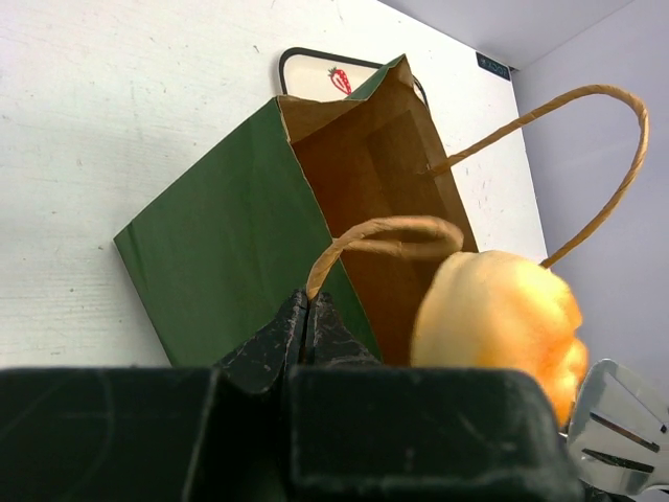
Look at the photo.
**Question:** Quick one: the bag at (230, 246) or the spot at pixel (637, 187), which is farther out from the camera?
**Answer:** The spot at pixel (637, 187)

**Question:** Estimate the distance from the camera to the spot at pixel (386, 336). Roughly is fine.
**Answer:** 27cm

**Question:** Tell me the distance between the camera and the spot at pixel (121, 315). Roughly is fine.
**Answer:** 36cm

